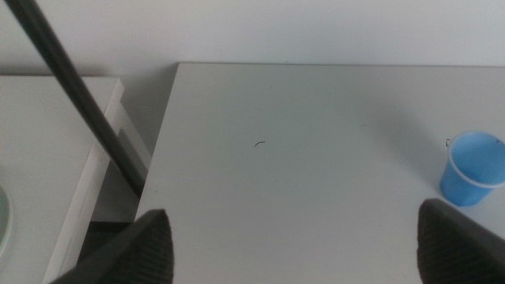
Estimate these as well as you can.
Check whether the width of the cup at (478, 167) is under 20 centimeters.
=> Yes.
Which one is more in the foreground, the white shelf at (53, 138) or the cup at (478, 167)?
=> The cup.
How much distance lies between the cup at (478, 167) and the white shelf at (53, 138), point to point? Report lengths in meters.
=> ~0.566 meters.
